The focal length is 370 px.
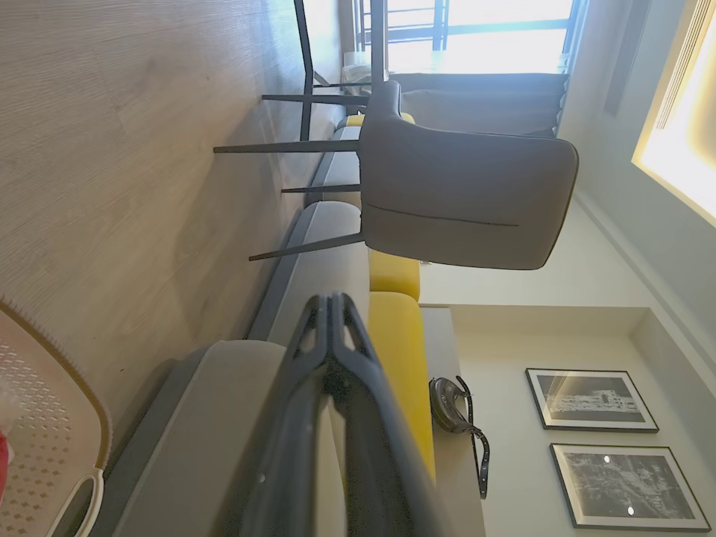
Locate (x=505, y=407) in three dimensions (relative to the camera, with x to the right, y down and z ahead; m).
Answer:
(0.938, 0.887, 2.393)

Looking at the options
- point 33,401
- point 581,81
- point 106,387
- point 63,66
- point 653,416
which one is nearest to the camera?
point 33,401

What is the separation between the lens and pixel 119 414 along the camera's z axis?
649 mm

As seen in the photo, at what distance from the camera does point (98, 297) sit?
0.599 metres

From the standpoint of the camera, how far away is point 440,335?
2.500m

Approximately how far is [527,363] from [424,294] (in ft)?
2.790

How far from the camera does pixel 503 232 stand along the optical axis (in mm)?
1009

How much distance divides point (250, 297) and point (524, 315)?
2.131 metres

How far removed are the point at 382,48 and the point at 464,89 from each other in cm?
248.8

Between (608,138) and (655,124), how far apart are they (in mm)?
631

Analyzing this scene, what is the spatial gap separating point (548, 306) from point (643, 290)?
728 millimetres

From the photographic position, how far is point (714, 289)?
230.0cm

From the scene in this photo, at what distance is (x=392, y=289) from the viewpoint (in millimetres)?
2276

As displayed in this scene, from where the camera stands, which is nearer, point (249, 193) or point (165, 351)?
point (165, 351)

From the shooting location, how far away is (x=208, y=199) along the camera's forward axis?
3.177 feet

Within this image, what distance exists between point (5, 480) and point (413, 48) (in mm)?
4068

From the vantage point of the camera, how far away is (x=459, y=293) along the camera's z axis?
8.947 ft

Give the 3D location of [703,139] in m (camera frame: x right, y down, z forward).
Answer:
(2.309, -0.859, 2.417)

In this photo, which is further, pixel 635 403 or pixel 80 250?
pixel 635 403

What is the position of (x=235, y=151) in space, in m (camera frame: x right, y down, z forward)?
(-0.352, -0.338, 1.015)

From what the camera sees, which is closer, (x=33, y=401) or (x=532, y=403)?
(x=33, y=401)

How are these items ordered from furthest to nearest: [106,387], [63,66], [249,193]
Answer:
[249,193] > [106,387] > [63,66]

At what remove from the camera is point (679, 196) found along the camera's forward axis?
244.0 cm
